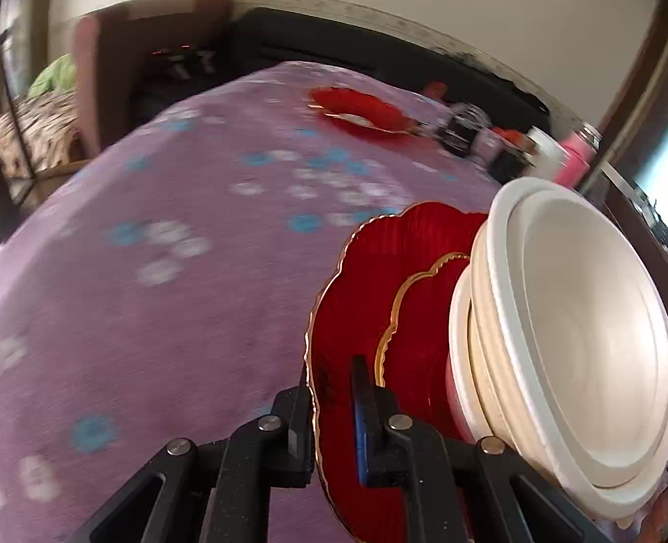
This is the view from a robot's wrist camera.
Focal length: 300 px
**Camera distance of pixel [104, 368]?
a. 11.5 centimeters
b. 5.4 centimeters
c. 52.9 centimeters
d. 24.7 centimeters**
a. 11.5 centimeters

